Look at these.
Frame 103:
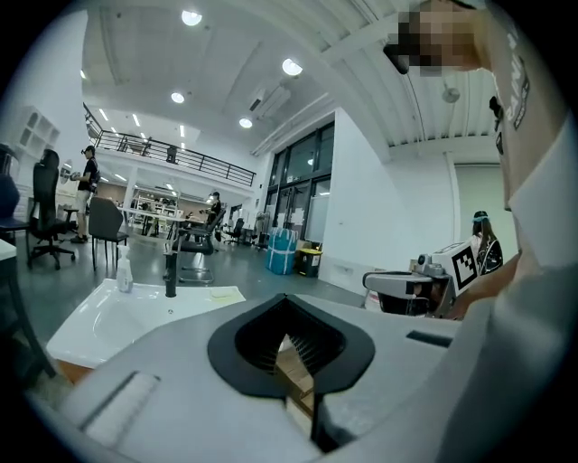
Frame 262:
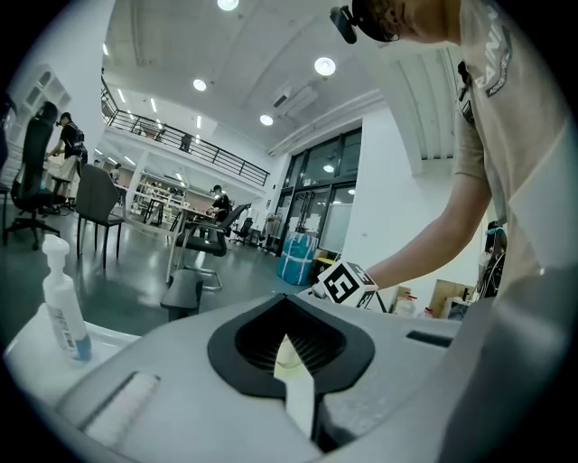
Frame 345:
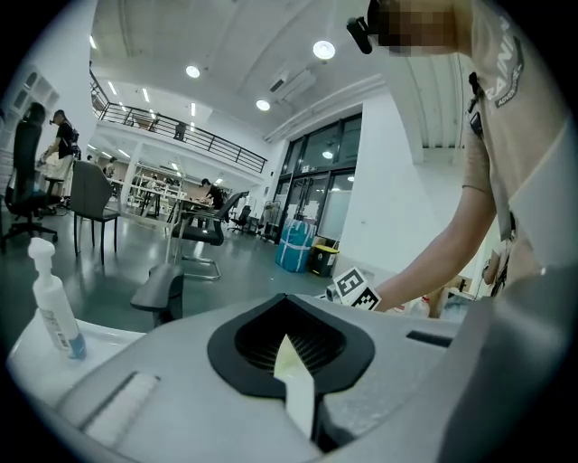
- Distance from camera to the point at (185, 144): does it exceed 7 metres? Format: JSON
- {"answer": false}
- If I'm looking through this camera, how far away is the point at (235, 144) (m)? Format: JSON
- {"answer_m": 5.40}
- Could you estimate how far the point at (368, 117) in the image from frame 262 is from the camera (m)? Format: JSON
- {"answer_m": 2.82}
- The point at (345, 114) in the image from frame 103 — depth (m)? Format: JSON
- {"answer_m": 2.91}
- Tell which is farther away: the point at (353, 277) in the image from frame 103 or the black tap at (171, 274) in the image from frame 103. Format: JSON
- {"answer": "point at (353, 277) in the image from frame 103"}
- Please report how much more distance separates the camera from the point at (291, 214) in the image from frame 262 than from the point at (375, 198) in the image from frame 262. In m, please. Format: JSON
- {"answer_m": 2.62}
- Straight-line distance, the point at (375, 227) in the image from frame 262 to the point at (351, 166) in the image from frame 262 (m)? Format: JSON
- {"answer_m": 2.20}
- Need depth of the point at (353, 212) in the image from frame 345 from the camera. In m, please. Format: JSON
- {"answer_m": 2.64}
